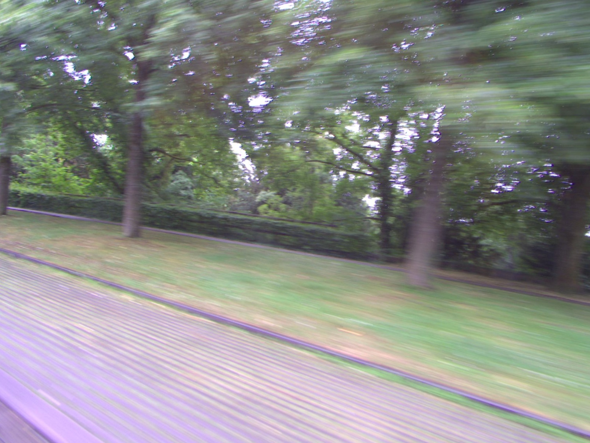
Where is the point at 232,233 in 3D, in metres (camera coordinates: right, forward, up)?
(-2.73, 15.75, -0.52)

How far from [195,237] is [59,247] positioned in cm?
445

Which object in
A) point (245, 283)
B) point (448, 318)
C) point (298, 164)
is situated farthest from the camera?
point (298, 164)

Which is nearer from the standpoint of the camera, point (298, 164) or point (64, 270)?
point (64, 270)

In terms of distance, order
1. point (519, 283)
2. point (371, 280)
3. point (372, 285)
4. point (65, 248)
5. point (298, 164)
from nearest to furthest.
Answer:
point (372, 285)
point (371, 280)
point (65, 248)
point (519, 283)
point (298, 164)

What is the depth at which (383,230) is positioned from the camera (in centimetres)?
1891

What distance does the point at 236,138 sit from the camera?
960 centimetres

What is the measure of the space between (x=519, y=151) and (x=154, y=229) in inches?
504

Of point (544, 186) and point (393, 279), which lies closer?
point (393, 279)

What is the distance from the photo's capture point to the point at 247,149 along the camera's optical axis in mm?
21771

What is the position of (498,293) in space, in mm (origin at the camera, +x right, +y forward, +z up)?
(5169, 9184, -1755)

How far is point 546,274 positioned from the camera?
1784 centimetres

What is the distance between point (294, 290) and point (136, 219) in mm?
5837

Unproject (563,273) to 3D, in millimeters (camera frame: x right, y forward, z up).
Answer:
(9806, 13236, -1834)

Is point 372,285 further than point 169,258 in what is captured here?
No

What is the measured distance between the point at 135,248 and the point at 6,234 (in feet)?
14.3

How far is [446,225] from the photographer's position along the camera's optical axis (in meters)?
23.0

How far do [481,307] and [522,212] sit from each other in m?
13.8

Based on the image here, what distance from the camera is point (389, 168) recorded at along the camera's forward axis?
62.3ft

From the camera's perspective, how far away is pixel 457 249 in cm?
2036

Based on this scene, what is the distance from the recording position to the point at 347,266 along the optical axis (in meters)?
10.1

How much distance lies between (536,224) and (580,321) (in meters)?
11.9

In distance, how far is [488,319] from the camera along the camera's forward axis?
583 centimetres
